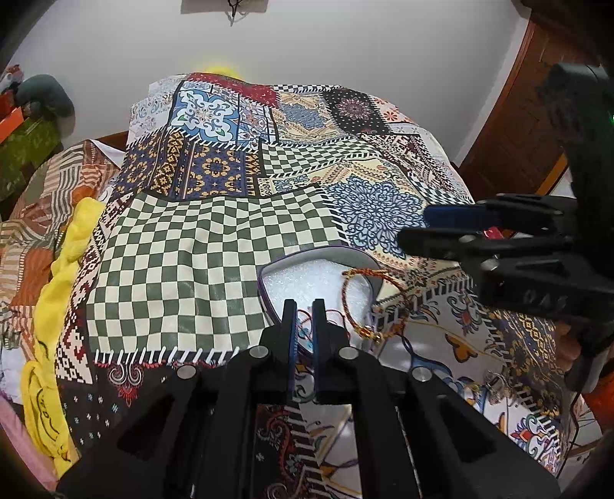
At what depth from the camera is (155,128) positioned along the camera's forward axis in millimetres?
304

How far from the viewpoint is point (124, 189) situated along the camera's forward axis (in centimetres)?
26.2

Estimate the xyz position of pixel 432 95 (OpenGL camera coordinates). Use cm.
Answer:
(89.3, 109.2, -125.3)

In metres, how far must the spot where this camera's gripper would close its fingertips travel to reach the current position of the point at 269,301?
0.051

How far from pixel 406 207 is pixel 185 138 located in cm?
33.2

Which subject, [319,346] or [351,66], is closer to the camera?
[319,346]

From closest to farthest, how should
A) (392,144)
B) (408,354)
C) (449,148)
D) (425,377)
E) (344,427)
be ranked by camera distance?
(425,377), (344,427), (408,354), (392,144), (449,148)

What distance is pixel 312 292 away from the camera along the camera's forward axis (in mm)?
185

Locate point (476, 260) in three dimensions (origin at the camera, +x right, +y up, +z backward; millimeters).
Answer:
(77, -6, -88)

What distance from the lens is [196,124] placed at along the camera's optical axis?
0.324 m

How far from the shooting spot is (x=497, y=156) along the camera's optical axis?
1.349 metres

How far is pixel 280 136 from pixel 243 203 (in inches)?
8.79

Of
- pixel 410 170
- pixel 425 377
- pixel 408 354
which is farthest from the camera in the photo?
pixel 410 170

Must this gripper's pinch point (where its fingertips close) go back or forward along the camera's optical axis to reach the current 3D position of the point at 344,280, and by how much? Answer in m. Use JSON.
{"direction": "forward", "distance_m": 0.060}

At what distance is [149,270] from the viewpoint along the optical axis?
0.565 ft

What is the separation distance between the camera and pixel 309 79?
106.4 centimetres

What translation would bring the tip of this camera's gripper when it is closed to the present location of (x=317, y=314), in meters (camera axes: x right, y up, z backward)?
(0.005, 0.003, 0.022)

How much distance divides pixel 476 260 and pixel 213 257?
0.201m

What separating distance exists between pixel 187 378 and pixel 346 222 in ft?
0.727

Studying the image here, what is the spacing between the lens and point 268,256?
221 millimetres

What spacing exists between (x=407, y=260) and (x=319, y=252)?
102mm

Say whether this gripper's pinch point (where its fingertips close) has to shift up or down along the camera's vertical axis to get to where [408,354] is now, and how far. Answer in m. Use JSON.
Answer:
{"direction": "down", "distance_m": 0.050}

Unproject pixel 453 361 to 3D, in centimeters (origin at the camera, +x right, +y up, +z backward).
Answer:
(11.6, -9.2, -14.7)

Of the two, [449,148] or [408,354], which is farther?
[449,148]

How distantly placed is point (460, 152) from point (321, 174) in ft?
7.122

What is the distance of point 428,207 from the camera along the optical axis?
160mm

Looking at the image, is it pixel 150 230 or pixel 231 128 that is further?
pixel 231 128
